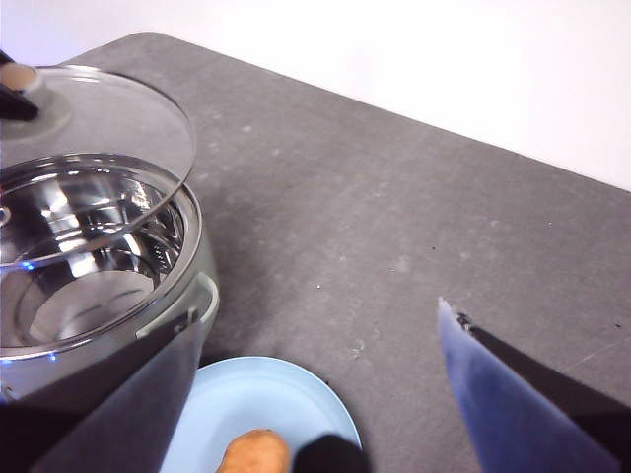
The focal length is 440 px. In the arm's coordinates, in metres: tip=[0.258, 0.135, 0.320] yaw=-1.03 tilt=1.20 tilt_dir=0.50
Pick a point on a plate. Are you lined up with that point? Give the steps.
Plate: at (242, 394)
Spot straight below the gripper: below the image
Error right in the image: about -0.045 m
Error up in the image: about 0.129 m
Image right, in the arm's axes = (cos(yaw), sin(yaw)) = (cos(-1.03), sin(-1.03)) = (0.515, -0.857)
Image up, in the arm's axes = (-sin(yaw), cos(yaw)) = (0.857, 0.515)
Move = error right * image right + error up * image up = -0.045 * (0.515, -0.857) + 0.129 * (0.857, 0.515) = (0.087, 0.105) m
New position = tip + move = (0.258, 0.135) + (0.087, 0.105) = (0.345, 0.240) m
Length of the move = sqrt(0.087^2 + 0.105^2) = 0.136 m
Lined up (within 0.02 m)? 0.136 >= 0.02, so no
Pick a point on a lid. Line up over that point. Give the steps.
Lid: at (104, 155)
Spot straight below the gripper: below the image
Error right in the image: about -0.201 m
Error up in the image: about 0.295 m
Image right, in the arm's axes = (cos(yaw), sin(yaw)) = (cos(-1.03), sin(-1.03)) = (0.515, -0.857)
Image up, in the arm's axes = (-sin(yaw), cos(yaw)) = (0.857, 0.515)
Move = error right * image right + error up * image up = -0.201 * (0.515, -0.857) + 0.295 * (0.857, 0.515) = (0.149, 0.324) m
New position = tip + move = (0.258, 0.135) + (0.149, 0.324) = (0.407, 0.459) m
Length of the move = sqrt(0.149^2 + 0.324^2) = 0.357 m
Already lined up (within 0.02 m)? 0.357 >= 0.02, so no
